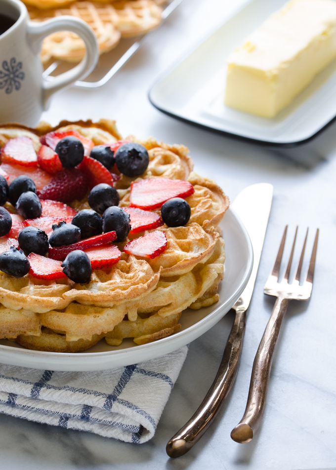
depth reading for the butter knife: 0.429 m.
depth of the fork handle @ (260, 376): 0.419 m.
camera range to the blueberry @ (116, 222): 0.433 m.
the copper fork camera range: 0.449 m.
